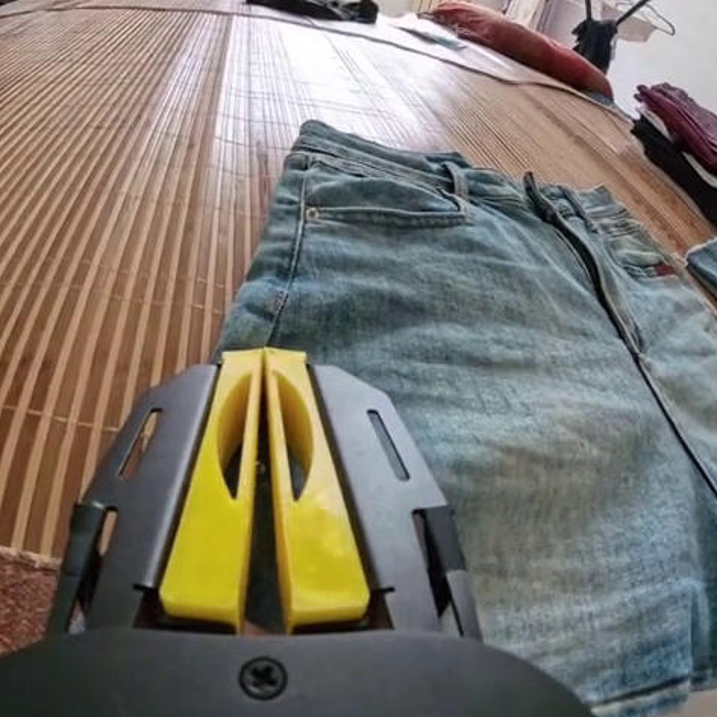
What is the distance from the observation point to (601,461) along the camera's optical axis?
0.354 m

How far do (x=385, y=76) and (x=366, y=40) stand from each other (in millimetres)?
530

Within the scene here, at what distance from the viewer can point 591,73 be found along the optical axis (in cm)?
216.6

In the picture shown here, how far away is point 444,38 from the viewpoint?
73.10 inches

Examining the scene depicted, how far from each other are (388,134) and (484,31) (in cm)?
205.5

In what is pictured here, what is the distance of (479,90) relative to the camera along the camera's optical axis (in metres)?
1.230

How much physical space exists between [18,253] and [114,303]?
0.398ft

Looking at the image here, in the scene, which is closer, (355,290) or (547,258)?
(355,290)

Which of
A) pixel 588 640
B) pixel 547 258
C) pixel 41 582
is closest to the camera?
pixel 41 582

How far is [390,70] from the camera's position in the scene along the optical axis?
1.061 meters

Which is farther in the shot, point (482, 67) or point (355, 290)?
point (482, 67)

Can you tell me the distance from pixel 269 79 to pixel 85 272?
26.25 inches

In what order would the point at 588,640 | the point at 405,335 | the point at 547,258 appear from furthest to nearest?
the point at 547,258, the point at 405,335, the point at 588,640

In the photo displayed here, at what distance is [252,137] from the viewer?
557mm

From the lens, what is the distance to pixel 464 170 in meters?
0.610

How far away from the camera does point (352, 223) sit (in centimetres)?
43.1

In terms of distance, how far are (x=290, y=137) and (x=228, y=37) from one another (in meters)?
0.681

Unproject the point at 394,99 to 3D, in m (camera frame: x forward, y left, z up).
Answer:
(0.872, -0.105, 0.577)

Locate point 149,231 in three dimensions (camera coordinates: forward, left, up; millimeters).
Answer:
(372, 201, 127)

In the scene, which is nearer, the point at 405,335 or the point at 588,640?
the point at 588,640

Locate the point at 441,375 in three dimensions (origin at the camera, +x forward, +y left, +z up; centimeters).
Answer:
(34.9, -6.8, -1.3)

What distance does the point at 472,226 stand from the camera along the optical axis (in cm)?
49.3

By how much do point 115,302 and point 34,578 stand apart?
22.2cm
